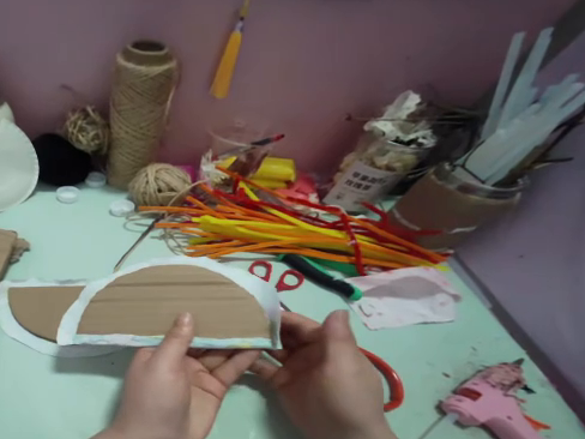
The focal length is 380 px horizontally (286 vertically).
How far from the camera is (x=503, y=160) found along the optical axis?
1.638ft

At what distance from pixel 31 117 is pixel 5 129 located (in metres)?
0.054

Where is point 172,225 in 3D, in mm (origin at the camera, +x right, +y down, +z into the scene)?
(-138, 2, 473)

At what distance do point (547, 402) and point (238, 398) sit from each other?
0.993 ft

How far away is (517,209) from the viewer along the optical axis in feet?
1.801

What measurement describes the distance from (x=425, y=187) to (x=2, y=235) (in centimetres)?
46.4

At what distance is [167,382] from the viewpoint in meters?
0.212

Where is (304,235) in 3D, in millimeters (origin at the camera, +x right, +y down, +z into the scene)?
(13, 24, 488)

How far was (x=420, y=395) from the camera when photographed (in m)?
0.389

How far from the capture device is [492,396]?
15.61 inches

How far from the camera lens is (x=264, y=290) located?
0.305 m

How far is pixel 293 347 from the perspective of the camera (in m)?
0.318

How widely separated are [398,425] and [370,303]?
0.566ft

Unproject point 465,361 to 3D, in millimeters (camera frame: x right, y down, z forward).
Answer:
(171, 195, 456)

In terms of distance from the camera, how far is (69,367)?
26.2 cm

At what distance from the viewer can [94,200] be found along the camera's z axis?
0.467m
